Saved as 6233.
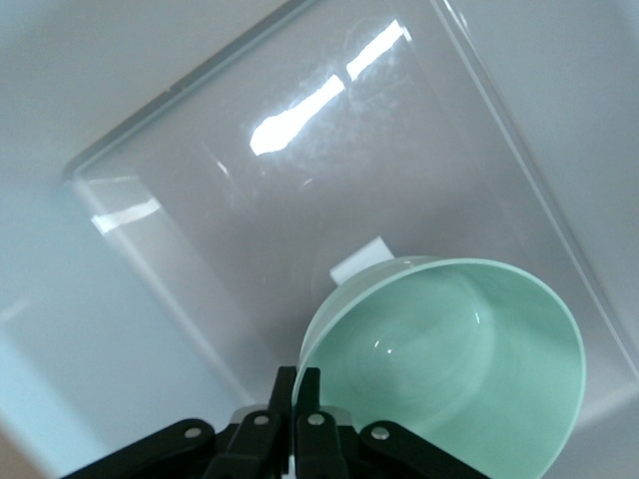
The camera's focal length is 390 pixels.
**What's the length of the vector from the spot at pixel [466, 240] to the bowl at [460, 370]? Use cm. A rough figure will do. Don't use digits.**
Seven centimetres

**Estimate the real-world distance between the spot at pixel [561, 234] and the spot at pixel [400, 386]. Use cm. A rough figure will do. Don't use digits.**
Twelve centimetres

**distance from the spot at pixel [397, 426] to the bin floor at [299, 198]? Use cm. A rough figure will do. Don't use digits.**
Thirteen centimetres

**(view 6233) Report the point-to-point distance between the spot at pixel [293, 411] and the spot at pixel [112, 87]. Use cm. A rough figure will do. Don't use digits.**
Eighteen centimetres

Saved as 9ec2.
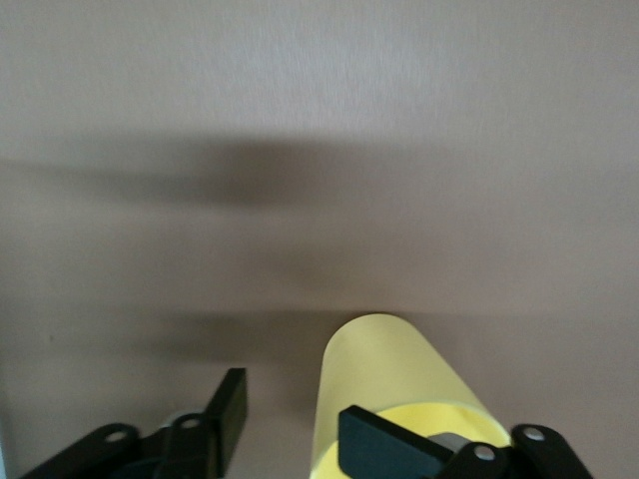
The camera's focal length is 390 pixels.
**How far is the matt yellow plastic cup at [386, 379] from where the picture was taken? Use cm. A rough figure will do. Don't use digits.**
Fourteen centimetres

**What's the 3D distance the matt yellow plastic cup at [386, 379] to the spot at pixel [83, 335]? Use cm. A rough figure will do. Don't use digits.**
Sixteen centimetres

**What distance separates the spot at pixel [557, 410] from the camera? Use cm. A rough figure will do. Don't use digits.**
Twenty-three centimetres

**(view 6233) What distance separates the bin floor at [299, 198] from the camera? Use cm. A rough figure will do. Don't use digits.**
Twenty-one centimetres

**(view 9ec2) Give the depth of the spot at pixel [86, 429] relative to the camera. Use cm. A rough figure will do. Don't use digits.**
Twenty-two centimetres

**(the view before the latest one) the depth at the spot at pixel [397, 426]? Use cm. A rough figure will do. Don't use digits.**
Eleven centimetres

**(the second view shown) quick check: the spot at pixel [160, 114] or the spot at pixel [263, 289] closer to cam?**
The spot at pixel [160, 114]

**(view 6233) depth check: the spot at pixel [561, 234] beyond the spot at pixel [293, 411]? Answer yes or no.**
Yes

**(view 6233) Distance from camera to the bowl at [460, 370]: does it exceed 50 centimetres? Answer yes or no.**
No

